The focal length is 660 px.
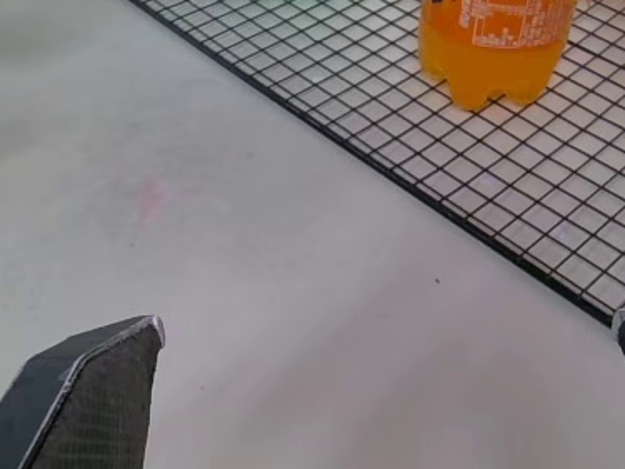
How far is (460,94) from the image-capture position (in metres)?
0.29

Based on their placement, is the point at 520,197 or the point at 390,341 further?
the point at 520,197

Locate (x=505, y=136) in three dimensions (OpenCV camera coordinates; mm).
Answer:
(83, -42, 284)

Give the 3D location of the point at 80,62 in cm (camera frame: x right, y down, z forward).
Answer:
(-11.0, -8.1, 32.6)

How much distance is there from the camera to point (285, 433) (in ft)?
0.63

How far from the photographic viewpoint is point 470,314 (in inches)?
8.72

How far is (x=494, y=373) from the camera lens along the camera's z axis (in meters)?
0.20

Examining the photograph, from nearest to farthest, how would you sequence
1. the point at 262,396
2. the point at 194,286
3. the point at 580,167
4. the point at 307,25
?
1. the point at 262,396
2. the point at 194,286
3. the point at 580,167
4. the point at 307,25

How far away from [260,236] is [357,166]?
0.175ft

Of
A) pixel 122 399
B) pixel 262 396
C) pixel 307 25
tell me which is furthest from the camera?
pixel 307 25

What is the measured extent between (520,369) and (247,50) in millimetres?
208

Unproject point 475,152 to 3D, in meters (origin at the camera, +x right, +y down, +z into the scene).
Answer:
(0.068, -0.034, 0.277)

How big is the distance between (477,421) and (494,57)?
5.92 inches

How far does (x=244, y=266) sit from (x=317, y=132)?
79 mm

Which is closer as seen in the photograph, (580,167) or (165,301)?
(165,301)

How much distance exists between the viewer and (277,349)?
0.21 meters

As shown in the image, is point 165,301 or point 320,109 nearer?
point 165,301

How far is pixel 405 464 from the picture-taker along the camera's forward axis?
185 mm

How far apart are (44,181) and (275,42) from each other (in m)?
0.13

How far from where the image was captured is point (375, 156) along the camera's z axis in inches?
10.91

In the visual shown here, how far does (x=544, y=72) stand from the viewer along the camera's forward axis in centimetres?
28.1

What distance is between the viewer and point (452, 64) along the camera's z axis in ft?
0.92

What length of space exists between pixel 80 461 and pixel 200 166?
0.702 feet
